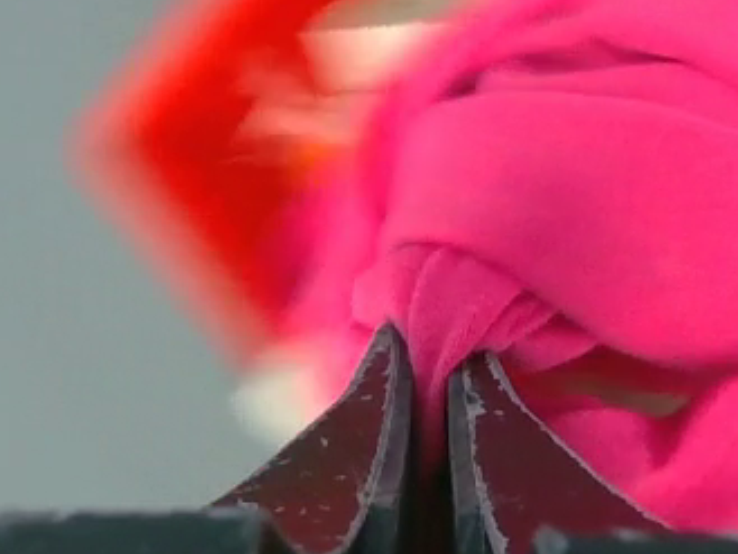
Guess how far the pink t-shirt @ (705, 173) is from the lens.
6.0 inches.

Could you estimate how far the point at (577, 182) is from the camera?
5.9 inches.

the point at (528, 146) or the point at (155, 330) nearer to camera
The point at (528, 146).

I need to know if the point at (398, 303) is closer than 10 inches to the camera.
Yes.

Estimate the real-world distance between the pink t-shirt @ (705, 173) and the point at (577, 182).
1.0 inches.

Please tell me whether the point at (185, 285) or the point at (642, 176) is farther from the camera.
The point at (185, 285).

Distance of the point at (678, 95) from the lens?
6.4 inches.

